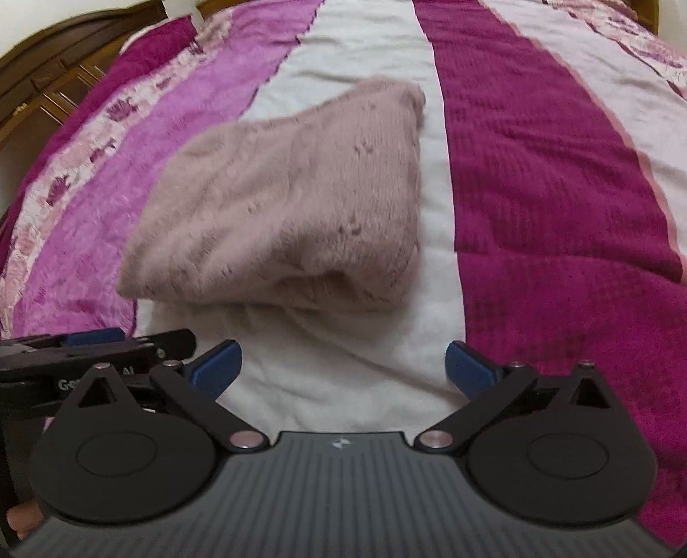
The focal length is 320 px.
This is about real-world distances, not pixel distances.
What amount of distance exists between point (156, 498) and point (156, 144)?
573 mm

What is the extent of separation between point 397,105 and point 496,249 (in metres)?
0.12

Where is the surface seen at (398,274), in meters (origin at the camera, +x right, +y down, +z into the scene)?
(0.027, 0.002, 0.148)

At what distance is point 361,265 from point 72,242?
49.2 cm

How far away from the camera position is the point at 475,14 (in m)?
0.49

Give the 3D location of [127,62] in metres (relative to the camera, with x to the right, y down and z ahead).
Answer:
(-0.817, -0.793, 0.824)

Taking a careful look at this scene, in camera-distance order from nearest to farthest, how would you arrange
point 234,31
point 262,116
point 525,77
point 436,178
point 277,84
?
1. point 436,178
2. point 525,77
3. point 262,116
4. point 277,84
5. point 234,31

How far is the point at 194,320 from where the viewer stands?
0.23 metres

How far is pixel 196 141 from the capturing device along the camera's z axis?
269 millimetres

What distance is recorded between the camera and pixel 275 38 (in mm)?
692

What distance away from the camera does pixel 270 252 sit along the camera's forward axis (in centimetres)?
15.0

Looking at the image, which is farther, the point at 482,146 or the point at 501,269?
the point at 482,146

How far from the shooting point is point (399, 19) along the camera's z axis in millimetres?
537

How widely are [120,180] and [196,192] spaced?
336 mm

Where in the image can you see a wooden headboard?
(55,81)

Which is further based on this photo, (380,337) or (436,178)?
(436,178)

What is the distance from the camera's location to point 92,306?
0.882 ft

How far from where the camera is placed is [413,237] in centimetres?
15.0
